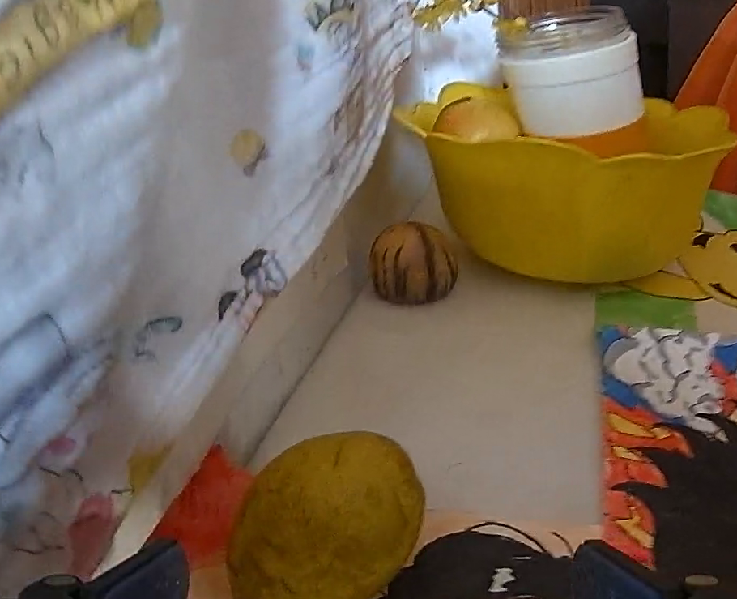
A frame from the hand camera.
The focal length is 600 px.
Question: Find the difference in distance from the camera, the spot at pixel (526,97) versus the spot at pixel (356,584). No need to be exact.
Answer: 162 mm

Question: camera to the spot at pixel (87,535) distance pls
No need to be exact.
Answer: 120 mm

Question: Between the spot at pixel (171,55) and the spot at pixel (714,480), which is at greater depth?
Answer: the spot at pixel (714,480)

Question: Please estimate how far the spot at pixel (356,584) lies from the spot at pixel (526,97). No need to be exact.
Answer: 271 mm

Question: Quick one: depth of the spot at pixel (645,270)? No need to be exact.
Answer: 333 mm

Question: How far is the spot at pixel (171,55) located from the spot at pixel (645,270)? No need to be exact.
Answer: 300 mm

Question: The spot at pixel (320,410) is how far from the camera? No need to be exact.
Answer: 274 mm

